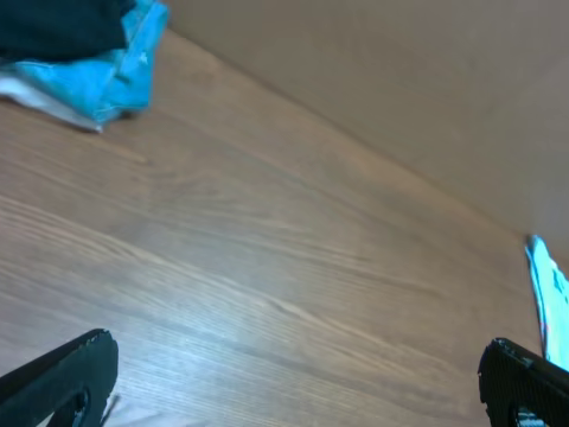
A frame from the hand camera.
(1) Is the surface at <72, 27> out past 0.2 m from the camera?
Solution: Yes
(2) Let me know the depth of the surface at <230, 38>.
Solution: Roughly 0.637 m
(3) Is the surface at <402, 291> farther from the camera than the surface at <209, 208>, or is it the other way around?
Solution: The surface at <402, 291>
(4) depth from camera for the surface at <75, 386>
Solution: Roughly 0.080 m
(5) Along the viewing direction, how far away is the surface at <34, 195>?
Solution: Roughly 0.437 m
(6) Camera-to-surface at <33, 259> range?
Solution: Roughly 0.409 m
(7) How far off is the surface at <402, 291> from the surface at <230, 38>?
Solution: Roughly 0.507 m
